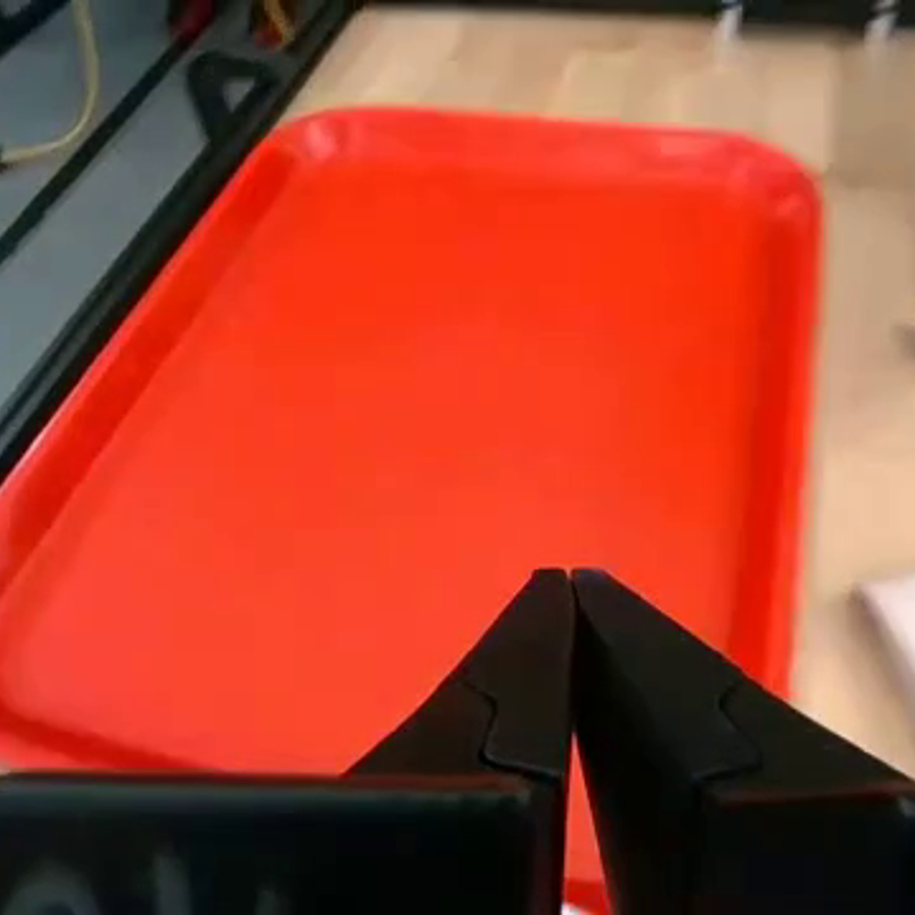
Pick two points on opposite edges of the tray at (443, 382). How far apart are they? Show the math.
True size ≈ 35.4 cm
Opposite edges: (44, 432), (803, 458)
Size in the image = sqrt((803 - 44)^2 + (458 - 432)^2) = 759 px
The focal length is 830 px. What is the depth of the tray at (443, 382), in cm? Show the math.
Depth = focal length * true size / size in the image = 830 * 35.4 / 759 = 38.7 cm
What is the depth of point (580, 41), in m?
0.63
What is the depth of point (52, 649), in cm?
35.2
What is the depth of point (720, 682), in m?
0.07
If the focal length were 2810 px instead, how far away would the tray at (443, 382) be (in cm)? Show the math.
Depth = focal length * true size / size in the image = 2810 * 35.4 / 759 = 131.1 cm
